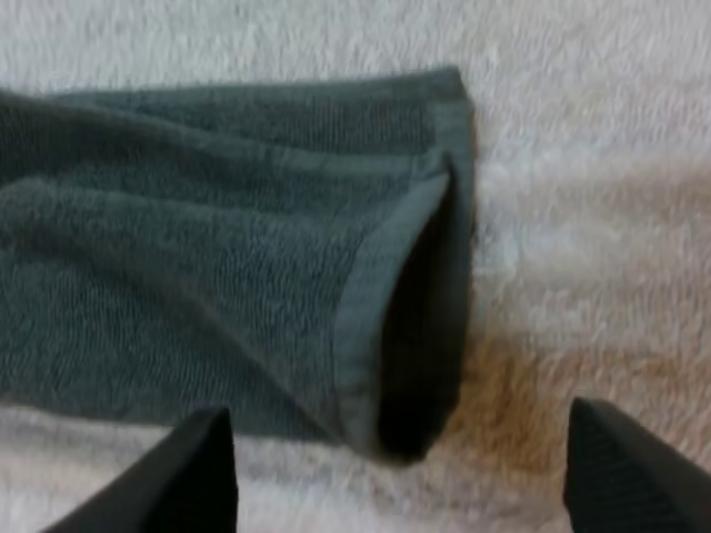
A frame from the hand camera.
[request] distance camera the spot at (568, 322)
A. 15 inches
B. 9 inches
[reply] B
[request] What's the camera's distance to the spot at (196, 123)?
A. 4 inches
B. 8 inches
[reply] B
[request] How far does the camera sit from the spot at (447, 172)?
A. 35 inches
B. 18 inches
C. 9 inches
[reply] C
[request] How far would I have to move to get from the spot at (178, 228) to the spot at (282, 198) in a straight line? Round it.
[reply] 1 inch
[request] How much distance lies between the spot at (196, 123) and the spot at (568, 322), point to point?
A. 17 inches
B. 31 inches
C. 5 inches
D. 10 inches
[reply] C
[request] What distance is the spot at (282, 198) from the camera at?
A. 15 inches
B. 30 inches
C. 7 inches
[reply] C
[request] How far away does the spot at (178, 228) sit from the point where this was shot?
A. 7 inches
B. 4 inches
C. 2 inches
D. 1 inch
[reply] A
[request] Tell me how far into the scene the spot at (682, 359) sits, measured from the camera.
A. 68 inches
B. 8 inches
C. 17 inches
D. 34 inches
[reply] B
